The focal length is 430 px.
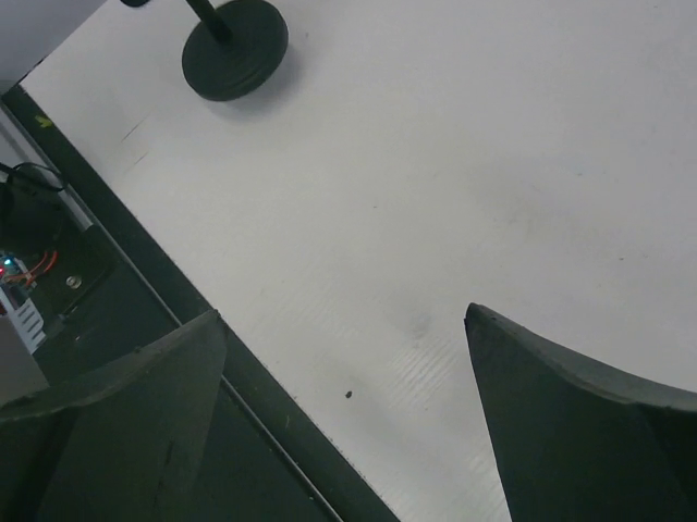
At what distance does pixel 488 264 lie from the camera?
0.347 m

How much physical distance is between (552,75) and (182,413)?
0.416m

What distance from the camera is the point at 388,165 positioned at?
0.395 m

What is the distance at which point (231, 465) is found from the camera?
1.125 ft

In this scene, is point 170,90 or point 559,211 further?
point 170,90

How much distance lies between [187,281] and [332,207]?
0.158 meters

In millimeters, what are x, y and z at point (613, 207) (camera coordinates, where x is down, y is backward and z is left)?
(-48, -338, -211)

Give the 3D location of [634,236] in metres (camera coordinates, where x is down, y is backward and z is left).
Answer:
(-0.024, -0.328, -0.221)

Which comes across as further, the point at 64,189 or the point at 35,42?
the point at 35,42

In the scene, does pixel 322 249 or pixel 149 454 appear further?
pixel 322 249

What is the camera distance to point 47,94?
0.538 metres

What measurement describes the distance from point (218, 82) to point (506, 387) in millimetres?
399

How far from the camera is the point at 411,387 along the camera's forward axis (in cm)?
33.3

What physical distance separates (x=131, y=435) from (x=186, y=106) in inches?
18.43

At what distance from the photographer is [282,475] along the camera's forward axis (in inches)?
13.08

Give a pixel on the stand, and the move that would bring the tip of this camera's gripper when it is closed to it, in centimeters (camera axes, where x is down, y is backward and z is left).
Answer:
[234, 49], offset (-22.9, -26.0, 11.0)

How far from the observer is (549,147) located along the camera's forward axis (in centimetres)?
36.5

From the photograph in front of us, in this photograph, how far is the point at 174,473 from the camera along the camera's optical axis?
105 millimetres
